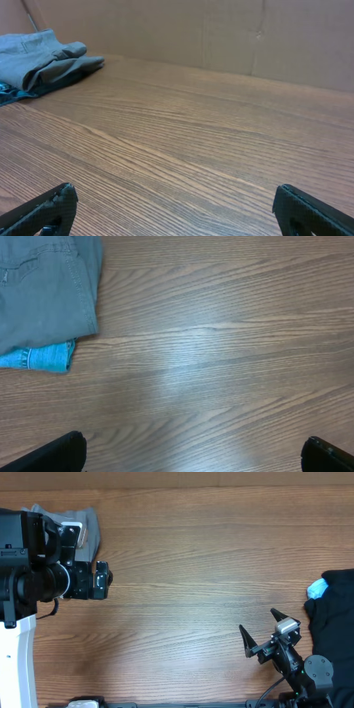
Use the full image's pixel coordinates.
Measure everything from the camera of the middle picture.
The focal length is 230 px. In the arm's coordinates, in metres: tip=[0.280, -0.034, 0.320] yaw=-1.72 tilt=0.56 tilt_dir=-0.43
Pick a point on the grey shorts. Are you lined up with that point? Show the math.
Grey shorts: at (29, 293)
Where the gripper would land: (164, 395)
Offset right in the image ≈ -0.190 m
Offset up in the image ≈ 0.145 m
Image right, in the arm's axes = (cos(yaw), sin(yaw)) = (cos(-1.72), sin(-1.72)) = (-0.149, -0.989)
Image up, in the arm's axes = (-sin(yaw), cos(yaw)) = (0.989, -0.149)
Move = offset right · image right + offset up · image up = -0.190 · (-0.149, -0.989) + 0.145 · (0.989, -0.149) = (0.172, 0.166) m
New position = tip + move = (0.280, -0.034) + (0.172, 0.166) = (0.452, 0.132) m
Length of the move = √(0.172² + 0.166²) = 0.239 m
Lined up (within 0.02 m)? 0.239 ≥ 0.02, so no
